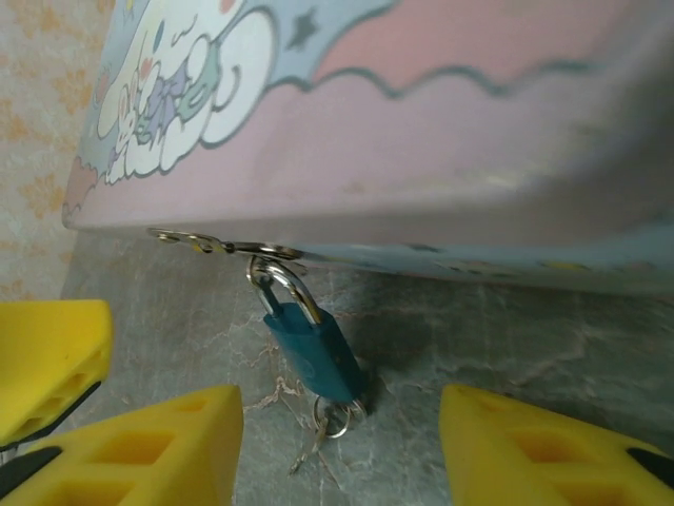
forward distance from the gripper tips along the approach axis to the padlock: 1.5 cm
wrist image vertical delta from the tool axis to the padlock: Up by 0.9 cm
the padlock left-right offset from the jaws: Left by 0.9 cm
